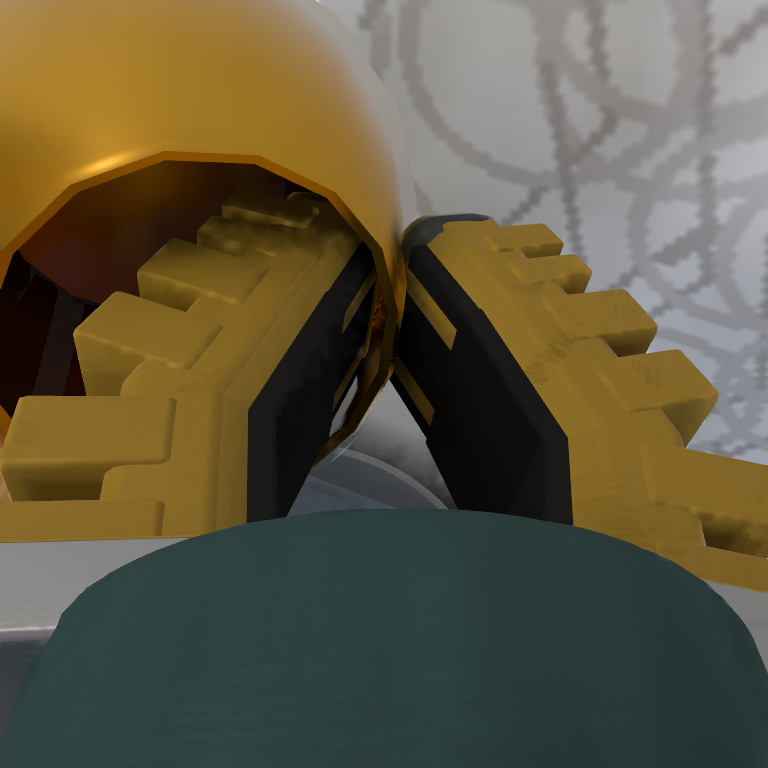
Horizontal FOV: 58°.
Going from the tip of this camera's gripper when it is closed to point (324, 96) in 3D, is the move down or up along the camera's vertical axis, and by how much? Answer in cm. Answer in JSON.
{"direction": "up", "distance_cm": 3.0}

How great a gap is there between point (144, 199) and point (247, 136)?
0.08 m

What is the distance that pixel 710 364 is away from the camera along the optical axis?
10.47 inches

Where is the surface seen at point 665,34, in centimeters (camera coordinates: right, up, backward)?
(7.4, 9.2, -18.2)

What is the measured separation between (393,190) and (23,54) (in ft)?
0.18

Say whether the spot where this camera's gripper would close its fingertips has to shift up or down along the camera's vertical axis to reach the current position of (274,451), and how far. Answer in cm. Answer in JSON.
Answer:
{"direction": "down", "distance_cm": 1.9}

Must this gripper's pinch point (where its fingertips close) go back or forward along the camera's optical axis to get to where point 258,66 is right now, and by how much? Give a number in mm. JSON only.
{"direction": "back", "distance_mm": 24}

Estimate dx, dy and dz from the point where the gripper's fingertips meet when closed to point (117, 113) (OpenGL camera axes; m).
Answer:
(-0.032, 0.020, 0.036)

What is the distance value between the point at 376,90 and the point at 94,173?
6.0cm

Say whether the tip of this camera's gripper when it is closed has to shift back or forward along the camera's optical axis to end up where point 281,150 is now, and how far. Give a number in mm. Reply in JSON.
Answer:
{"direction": "back", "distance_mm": 31}

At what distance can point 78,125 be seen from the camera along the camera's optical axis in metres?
0.08

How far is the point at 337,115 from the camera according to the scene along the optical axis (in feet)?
0.33

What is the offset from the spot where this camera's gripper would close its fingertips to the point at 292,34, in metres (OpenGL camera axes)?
(-0.014, 0.041, 0.014)

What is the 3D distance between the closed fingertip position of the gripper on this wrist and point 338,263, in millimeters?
19

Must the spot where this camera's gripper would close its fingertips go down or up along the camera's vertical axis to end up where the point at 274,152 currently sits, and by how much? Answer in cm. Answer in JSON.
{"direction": "up", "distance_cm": 1.7}

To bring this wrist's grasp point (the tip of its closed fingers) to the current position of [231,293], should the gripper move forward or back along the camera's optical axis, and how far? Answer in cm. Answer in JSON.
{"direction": "back", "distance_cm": 3.0}

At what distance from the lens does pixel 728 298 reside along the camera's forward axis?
0.784 ft

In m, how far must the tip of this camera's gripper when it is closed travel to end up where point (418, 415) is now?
0.02

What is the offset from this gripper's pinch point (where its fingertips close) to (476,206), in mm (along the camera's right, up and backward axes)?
(33, 52, -131)

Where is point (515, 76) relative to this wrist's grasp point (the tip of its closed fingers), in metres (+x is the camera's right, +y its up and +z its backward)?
(0.039, 0.080, -0.088)
